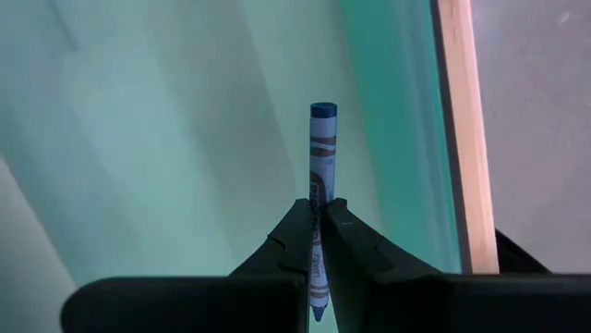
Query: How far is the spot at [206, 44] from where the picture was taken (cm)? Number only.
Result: 13.3
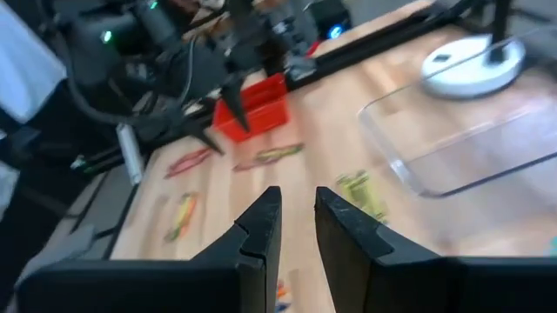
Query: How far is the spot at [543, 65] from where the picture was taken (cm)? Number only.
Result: 38.8
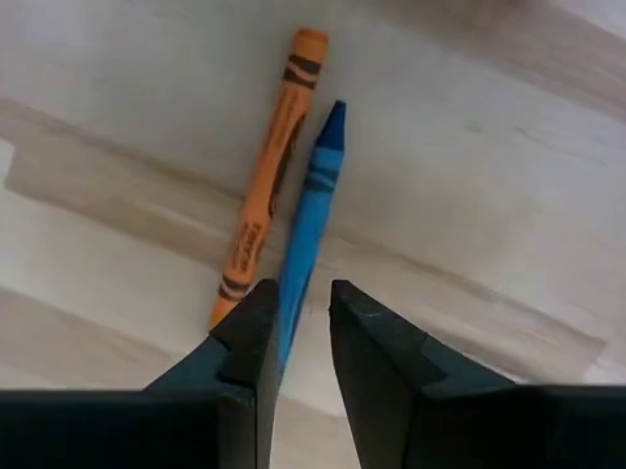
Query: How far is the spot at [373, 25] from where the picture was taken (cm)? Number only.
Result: 10.9
